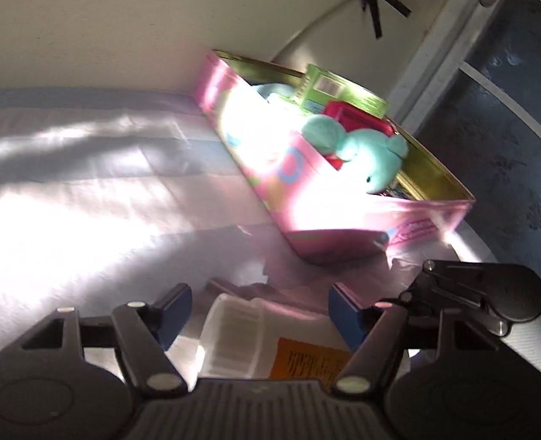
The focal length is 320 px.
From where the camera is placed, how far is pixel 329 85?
0.348 meters

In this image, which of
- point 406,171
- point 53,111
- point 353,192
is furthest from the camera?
point 406,171

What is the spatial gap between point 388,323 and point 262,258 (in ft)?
0.478

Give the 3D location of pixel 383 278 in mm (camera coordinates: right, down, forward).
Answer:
(101, 52, 272)

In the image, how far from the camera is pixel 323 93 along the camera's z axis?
353mm

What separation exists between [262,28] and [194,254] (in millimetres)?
343

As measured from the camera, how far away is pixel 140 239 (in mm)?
190

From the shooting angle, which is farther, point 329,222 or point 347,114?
point 347,114

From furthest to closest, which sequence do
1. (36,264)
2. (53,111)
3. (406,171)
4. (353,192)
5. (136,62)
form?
(406,171), (136,62), (53,111), (353,192), (36,264)

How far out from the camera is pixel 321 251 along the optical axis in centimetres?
23.9

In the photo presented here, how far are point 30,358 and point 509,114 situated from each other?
0.768 meters

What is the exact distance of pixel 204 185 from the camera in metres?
0.259

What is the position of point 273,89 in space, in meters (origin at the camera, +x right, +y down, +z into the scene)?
(0.005, -0.167, 0.386)

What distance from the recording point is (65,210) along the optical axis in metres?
0.177

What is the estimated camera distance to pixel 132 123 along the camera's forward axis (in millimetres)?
285

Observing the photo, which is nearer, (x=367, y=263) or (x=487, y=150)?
(x=367, y=263)

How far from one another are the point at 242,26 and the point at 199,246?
12.48 inches

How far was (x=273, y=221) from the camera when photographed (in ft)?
0.867

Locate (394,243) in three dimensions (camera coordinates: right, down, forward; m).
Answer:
(0.122, 0.024, 0.298)

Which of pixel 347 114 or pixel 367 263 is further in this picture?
pixel 347 114

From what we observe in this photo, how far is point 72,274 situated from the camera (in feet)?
0.492

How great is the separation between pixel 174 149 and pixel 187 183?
0.049 m

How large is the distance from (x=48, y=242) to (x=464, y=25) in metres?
0.813
